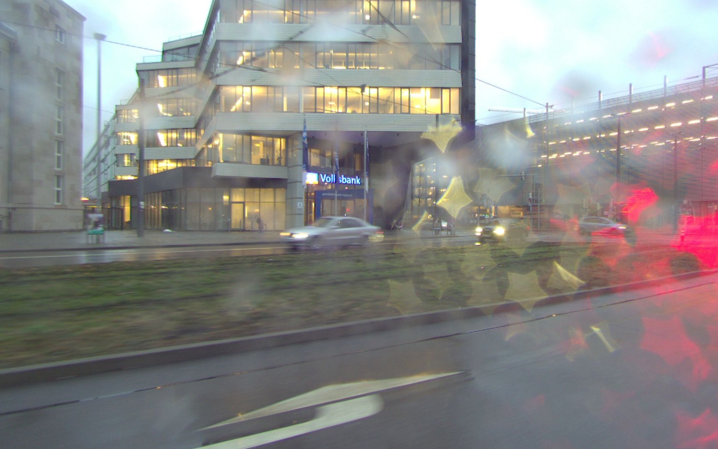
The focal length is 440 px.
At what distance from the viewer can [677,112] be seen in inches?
2932

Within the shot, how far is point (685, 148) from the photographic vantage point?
73852 mm

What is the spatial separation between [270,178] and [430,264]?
96.6 feet

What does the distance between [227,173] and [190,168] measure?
3820 mm

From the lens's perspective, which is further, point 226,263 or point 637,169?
point 637,169

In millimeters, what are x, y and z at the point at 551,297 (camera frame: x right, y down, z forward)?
(3366, 1228, 7792)

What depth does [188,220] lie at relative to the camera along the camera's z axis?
129 ft

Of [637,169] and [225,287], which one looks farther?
[637,169]

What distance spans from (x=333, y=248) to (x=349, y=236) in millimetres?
2836

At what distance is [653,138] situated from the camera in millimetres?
77460

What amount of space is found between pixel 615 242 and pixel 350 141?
26622 mm

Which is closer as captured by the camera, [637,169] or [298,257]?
[298,257]

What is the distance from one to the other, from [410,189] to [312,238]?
3168 cm

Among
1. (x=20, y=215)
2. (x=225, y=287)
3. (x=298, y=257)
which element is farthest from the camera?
(x=20, y=215)

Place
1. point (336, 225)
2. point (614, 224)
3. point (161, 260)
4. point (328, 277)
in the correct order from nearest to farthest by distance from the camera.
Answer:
point (328, 277) < point (161, 260) < point (336, 225) < point (614, 224)

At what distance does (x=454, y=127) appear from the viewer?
37312 millimetres

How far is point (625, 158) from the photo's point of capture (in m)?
80.9

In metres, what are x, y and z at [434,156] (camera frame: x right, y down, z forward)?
(5.82, -5.02, 33.80)

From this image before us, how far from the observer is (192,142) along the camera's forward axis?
53522mm

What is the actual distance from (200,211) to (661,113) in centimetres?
7809

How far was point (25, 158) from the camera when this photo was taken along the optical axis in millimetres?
27060

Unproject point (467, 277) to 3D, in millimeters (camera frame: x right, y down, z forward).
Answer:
(2269, 1075, 9327)

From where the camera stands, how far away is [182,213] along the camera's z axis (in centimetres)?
3892
